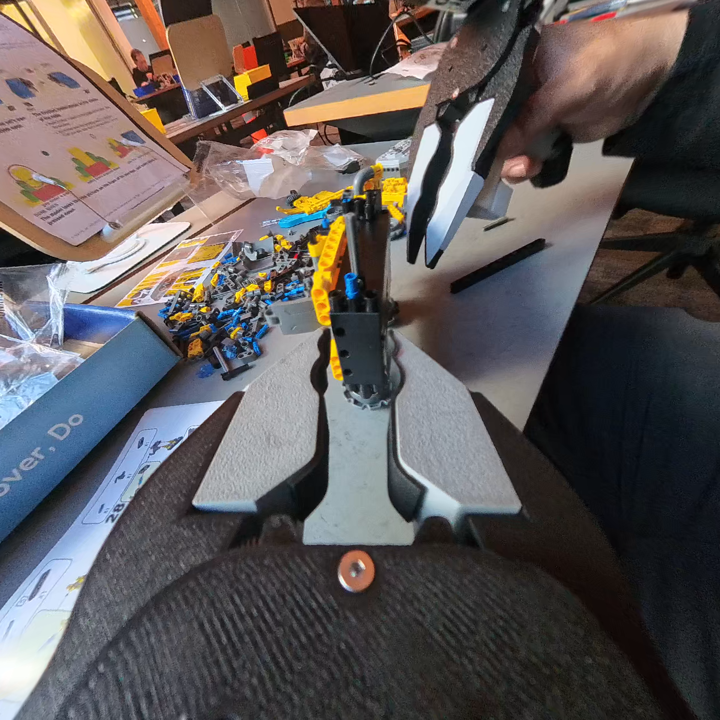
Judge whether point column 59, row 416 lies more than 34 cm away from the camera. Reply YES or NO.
NO

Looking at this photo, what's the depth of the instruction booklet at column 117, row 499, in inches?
Depth: 8.1 in.

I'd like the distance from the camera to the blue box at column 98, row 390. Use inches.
That's 9.1 in.

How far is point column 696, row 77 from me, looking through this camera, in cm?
Maybe 18.8 cm.

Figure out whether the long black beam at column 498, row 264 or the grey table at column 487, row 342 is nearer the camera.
Closer: the grey table

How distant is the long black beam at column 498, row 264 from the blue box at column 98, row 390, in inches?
It's about 13.7 in.

